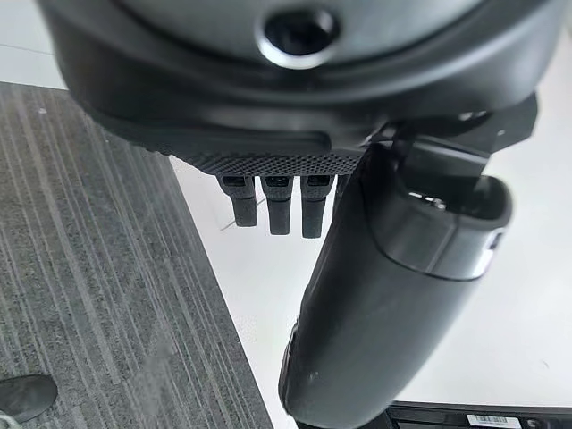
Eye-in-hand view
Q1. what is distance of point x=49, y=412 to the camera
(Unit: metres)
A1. 0.404 metres

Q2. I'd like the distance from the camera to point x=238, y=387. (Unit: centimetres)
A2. 61.3 centimetres

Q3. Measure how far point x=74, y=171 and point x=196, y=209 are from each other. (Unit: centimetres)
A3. 24.3 centimetres

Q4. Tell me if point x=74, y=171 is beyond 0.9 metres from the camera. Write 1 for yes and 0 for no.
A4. 0

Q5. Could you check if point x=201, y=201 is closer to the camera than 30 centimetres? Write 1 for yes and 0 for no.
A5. 0

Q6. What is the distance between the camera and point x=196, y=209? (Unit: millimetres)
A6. 675 millimetres

